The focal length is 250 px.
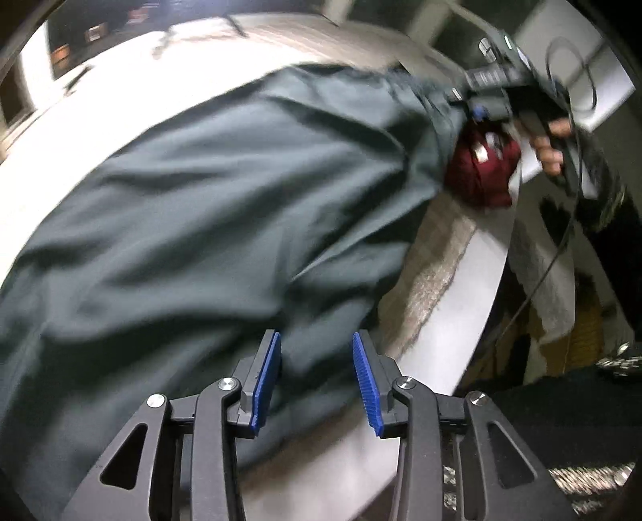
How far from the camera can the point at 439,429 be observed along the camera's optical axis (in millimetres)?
53

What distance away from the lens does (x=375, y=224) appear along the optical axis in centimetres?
16.2

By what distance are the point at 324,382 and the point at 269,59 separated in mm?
473

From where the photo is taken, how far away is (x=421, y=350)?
194mm

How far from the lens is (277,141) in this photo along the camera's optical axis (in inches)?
6.62

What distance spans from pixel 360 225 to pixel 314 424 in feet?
0.436

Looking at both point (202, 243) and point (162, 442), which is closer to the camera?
point (162, 442)

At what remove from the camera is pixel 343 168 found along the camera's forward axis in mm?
169

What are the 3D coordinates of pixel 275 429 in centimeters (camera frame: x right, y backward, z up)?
(-2.5, -11.9, -9.3)

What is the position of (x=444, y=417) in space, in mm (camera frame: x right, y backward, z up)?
(42, -63, -50)

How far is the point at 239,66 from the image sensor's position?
280 millimetres

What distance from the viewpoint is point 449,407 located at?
0.219 ft

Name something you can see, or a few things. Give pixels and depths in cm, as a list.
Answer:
- white table (454, 320): 20.9 cm

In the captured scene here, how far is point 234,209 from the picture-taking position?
140 millimetres

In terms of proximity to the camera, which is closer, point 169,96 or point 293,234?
point 293,234

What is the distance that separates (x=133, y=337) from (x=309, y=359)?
0.102m

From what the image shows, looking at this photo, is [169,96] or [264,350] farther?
[169,96]

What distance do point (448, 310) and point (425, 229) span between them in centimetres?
8.5
